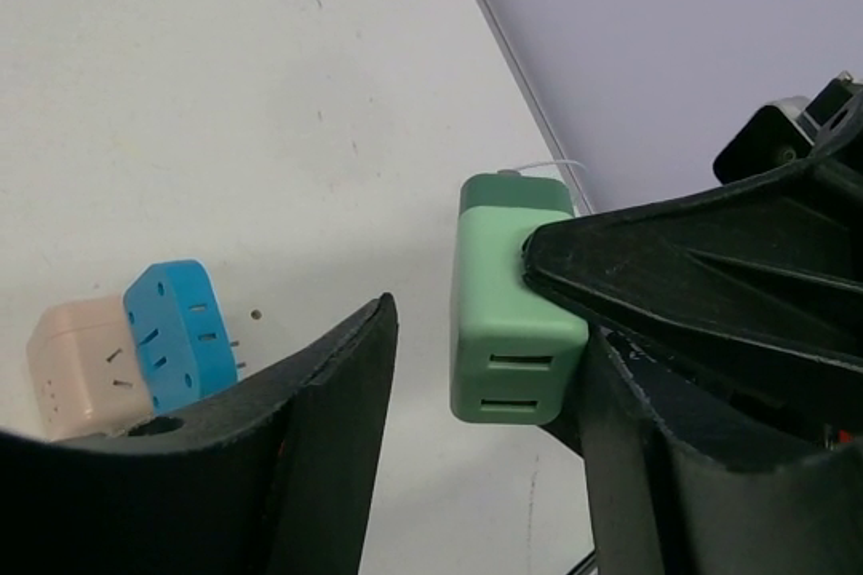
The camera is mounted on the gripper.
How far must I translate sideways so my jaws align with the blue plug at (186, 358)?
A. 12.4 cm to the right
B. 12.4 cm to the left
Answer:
B
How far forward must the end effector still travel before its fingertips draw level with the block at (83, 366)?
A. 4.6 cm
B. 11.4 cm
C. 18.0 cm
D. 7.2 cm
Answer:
A
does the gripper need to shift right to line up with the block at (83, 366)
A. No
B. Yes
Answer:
A
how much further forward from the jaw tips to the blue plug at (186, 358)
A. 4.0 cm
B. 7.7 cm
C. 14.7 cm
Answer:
A
